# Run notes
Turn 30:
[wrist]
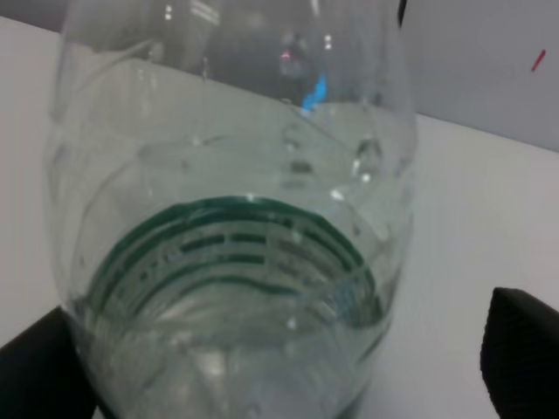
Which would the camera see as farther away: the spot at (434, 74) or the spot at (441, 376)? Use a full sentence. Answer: Of the spot at (434, 74) and the spot at (441, 376), the camera is farther from the spot at (434, 74).
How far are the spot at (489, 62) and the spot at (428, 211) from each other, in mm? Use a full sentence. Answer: In the real scene, the spot at (489, 62) and the spot at (428, 211) are separated by 104 millimeters, point to point.
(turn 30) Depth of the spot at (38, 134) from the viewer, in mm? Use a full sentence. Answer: The distance from the camera to the spot at (38, 134) is 267 millimeters.
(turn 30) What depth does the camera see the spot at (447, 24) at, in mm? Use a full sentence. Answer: As far as I can tell, the spot at (447, 24) is 287 millimeters from the camera.
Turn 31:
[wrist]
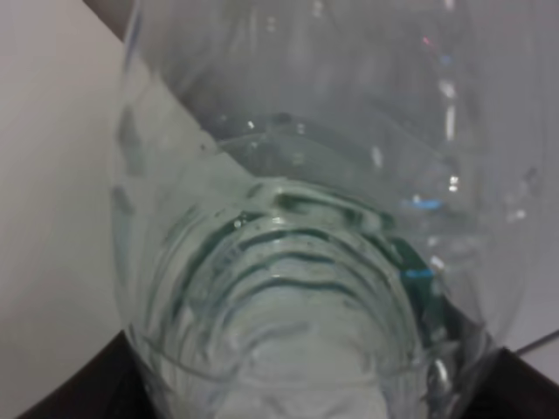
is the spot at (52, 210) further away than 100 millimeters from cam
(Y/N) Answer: Y.
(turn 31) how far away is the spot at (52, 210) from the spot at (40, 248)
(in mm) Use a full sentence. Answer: The direct distance between the spot at (40, 248) and the spot at (52, 210) works out to 23 millimeters.
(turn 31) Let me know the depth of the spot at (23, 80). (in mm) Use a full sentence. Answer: From the lens, the spot at (23, 80) is about 307 millimeters away.
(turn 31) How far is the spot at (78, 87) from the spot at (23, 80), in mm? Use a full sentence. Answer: The vector from the spot at (78, 87) to the spot at (23, 80) has a length of 30 millimeters.
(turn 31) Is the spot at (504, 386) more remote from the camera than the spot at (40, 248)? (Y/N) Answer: N.
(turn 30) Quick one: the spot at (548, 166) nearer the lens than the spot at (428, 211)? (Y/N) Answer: N.
